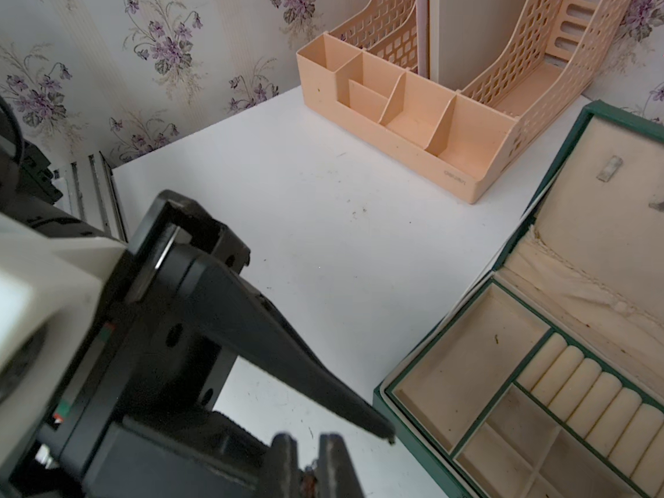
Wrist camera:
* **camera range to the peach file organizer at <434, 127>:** 565 millimetres.
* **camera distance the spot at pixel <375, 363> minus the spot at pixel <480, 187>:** -77 millimetres.
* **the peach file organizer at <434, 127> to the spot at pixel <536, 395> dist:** 351 millimetres.
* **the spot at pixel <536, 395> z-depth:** 353 millimetres.
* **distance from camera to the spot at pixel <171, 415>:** 139 millimetres.
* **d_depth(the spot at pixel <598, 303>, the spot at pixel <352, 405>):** 248 millimetres.
